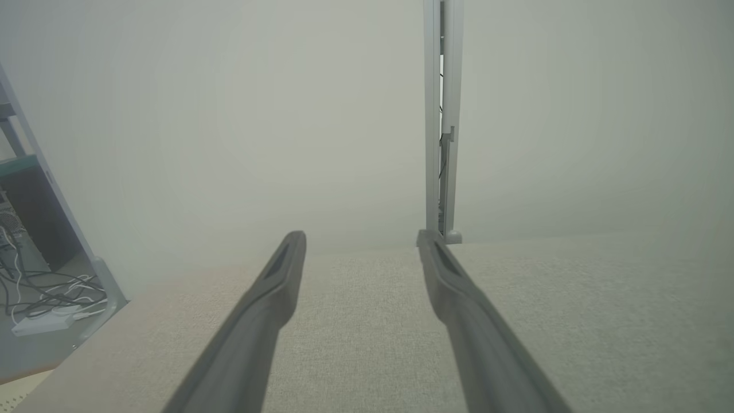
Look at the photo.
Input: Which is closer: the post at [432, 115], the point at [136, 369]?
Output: The point at [136, 369]
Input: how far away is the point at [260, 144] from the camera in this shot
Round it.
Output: 65 centimetres
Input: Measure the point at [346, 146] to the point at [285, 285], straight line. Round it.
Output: 60 centimetres
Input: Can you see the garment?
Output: No
